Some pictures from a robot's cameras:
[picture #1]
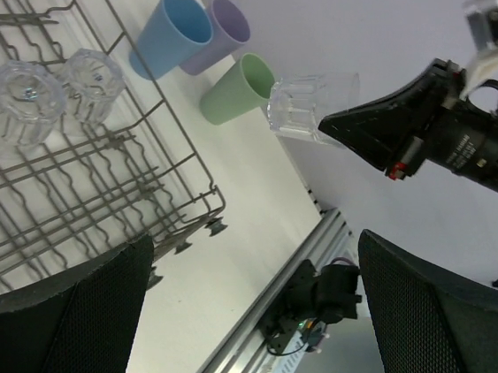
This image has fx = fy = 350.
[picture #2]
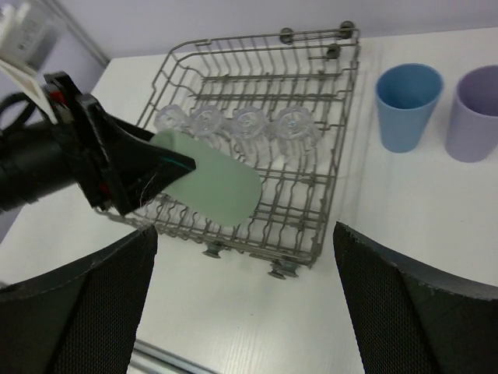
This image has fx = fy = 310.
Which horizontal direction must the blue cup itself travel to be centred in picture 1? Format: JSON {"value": "right"}
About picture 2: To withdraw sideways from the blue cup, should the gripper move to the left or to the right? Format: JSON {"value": "left"}
